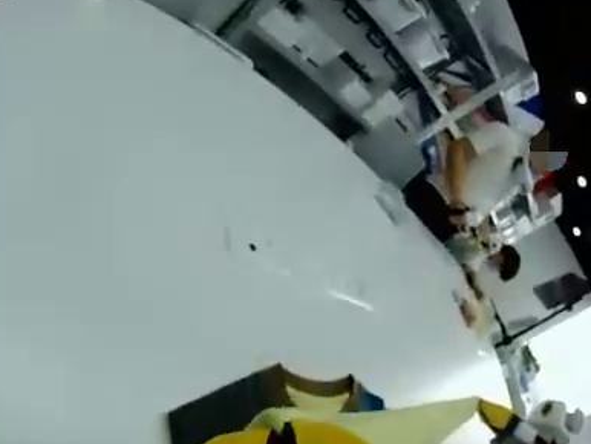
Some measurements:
Which sits in front relative to the camera, the white table @ (x=62, y=215) or the blue tag @ (x=366, y=400)?
The white table
I'd like the distance from the camera to pixel (x=417, y=17). No need to be exact.
Around 159 cm
What's the camera depth reading for pixel (x=212, y=3)? No need to be exact.
Around 184 cm
Give the depth of pixel (x=71, y=418) relative to the camera. No need to be exact.
Around 13 cm
